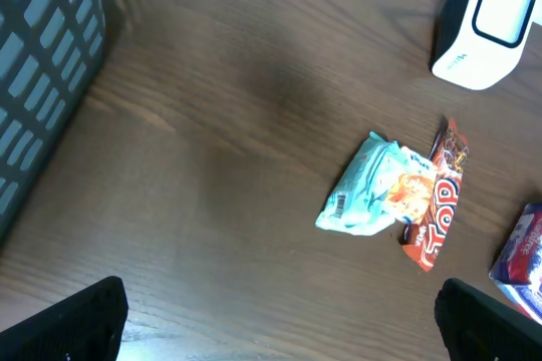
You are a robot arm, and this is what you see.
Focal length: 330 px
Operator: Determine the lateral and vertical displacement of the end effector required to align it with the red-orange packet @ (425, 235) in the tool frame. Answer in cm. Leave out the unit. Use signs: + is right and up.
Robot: [15.7, -13.5]
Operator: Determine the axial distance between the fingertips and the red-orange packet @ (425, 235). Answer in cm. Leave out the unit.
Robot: 22.0
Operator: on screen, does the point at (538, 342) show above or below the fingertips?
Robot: below
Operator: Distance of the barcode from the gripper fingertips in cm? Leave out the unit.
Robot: 24.8
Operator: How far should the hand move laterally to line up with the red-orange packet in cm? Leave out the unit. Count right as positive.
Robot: 15.7
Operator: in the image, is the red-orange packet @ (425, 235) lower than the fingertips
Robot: no
